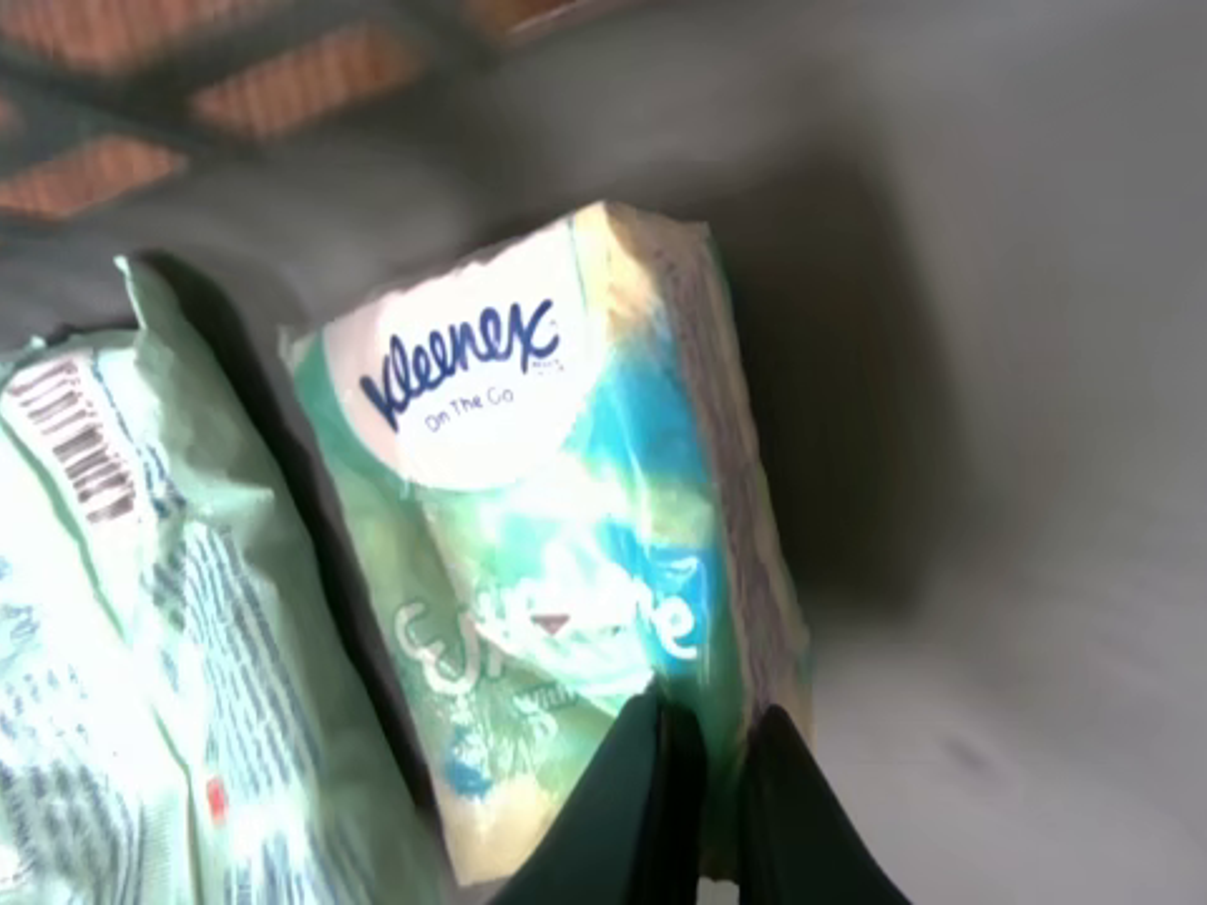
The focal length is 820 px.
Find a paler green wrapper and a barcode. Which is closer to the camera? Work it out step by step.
Paler green wrapper: pixel (526, 390), depth ≈ 9.5 cm
Barcode: pixel (51, 398), depth ≈ 11.9 cm
Comparison: 9.5 < 11.9
Answer: paler green wrapper
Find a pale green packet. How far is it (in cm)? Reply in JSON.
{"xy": [134, 715], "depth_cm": 12.9}
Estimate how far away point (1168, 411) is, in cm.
10.8
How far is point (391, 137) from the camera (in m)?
0.11
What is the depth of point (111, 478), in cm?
12.0
